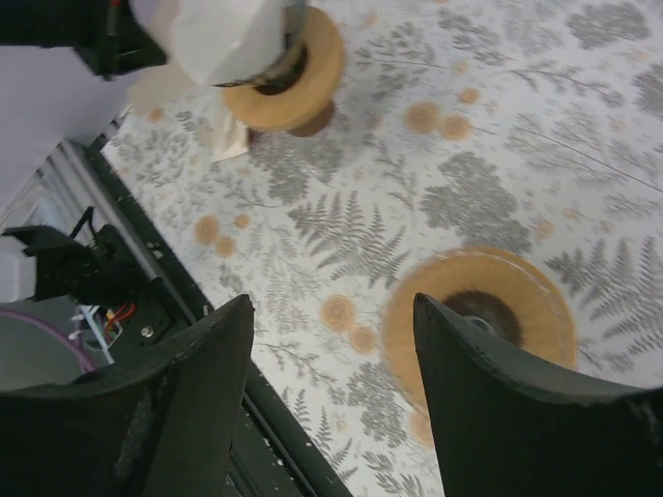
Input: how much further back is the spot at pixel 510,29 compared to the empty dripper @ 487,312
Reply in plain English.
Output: It's 7 in deeper.
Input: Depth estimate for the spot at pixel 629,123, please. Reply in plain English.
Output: 15 in, roughly.
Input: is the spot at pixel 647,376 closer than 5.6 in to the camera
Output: No.
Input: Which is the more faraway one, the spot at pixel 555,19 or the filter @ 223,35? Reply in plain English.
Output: That's the spot at pixel 555,19.
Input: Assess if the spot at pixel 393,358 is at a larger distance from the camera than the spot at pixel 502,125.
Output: No.
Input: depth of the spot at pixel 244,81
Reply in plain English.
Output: The spot at pixel 244,81 sits about 12 in away.
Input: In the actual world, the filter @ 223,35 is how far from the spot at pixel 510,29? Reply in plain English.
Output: Looks like 13 in.
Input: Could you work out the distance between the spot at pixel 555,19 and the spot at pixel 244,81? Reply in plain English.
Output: I'd say 14 in.
